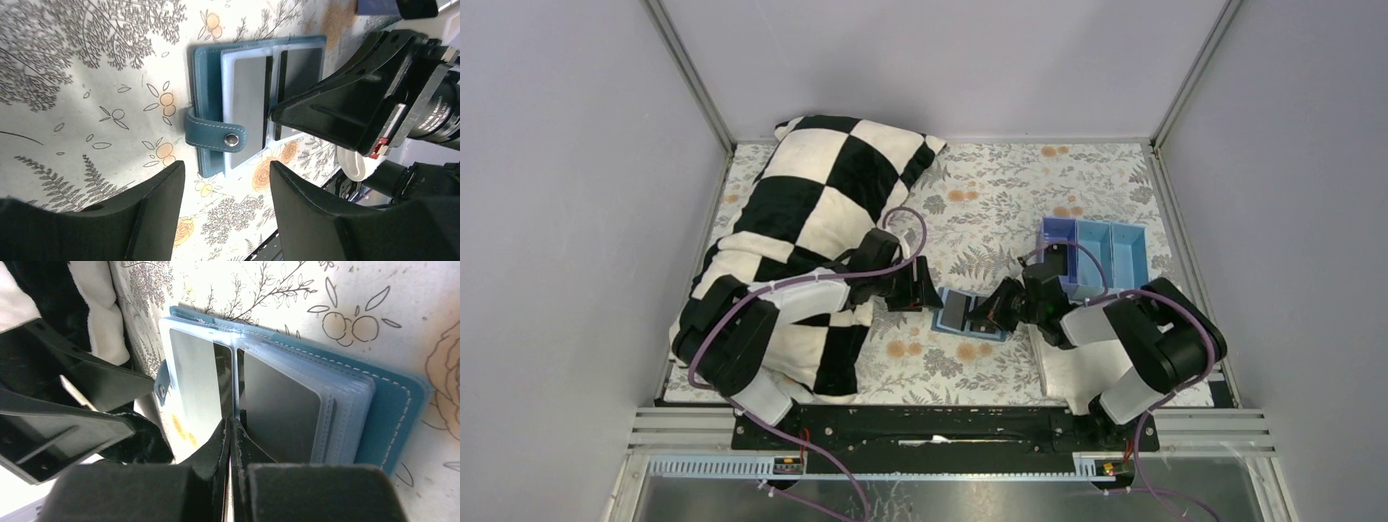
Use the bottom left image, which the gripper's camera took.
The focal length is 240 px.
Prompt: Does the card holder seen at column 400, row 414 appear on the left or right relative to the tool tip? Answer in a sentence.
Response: I'm going with right.

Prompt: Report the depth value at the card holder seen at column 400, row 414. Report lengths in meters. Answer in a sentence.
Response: That's 0.071 metres.

